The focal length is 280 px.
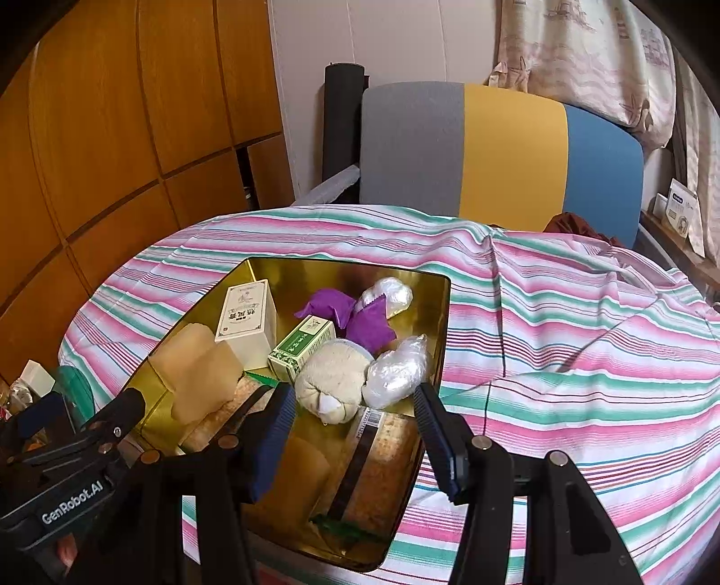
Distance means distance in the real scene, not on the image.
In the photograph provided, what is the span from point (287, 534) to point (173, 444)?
0.150m

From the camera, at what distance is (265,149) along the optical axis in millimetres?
1082

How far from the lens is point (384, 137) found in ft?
2.777

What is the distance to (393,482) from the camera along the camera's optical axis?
0.524 feet

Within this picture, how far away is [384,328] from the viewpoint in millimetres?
260

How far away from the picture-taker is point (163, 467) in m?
0.060

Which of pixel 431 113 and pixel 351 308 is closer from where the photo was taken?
pixel 351 308

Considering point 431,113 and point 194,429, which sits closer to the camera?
point 194,429

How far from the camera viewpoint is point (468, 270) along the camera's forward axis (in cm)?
36.2

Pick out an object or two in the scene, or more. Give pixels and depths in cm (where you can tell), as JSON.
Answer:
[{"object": "green-and-white carton", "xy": [301, 344], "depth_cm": 25.7}, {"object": "beige cloth pouch", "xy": [333, 380], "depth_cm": 20.9}, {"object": "striped cloth", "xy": [585, 351], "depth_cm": 23.1}, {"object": "purple cloth", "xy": [360, 317], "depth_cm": 27.6}, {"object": "cream carton", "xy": [245, 321], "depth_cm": 26.0}, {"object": "gold tin box", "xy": [438, 342]}]

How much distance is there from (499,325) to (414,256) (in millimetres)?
177

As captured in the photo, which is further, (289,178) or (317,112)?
(289,178)

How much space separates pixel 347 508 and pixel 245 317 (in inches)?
7.90

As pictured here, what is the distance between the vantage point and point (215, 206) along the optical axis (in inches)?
36.41

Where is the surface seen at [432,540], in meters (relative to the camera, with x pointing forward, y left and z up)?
(0.139, -0.055, -0.158)

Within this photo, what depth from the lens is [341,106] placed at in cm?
88.8

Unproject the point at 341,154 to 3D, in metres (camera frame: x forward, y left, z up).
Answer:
(0.998, 0.047, 0.654)

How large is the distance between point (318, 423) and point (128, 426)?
6.03 inches
